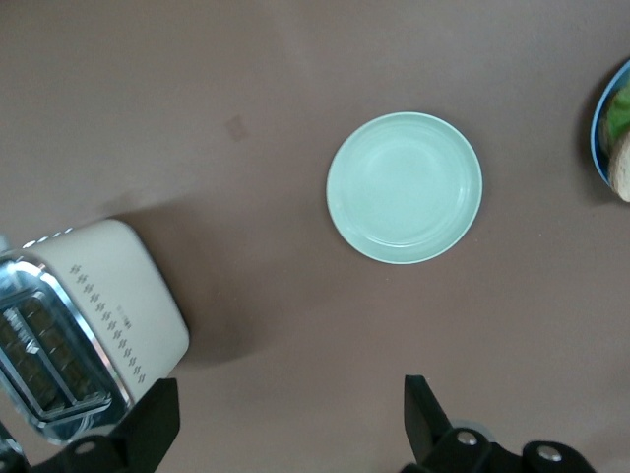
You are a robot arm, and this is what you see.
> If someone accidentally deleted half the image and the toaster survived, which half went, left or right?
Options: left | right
right
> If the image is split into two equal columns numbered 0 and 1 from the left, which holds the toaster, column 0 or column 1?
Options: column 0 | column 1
column 0
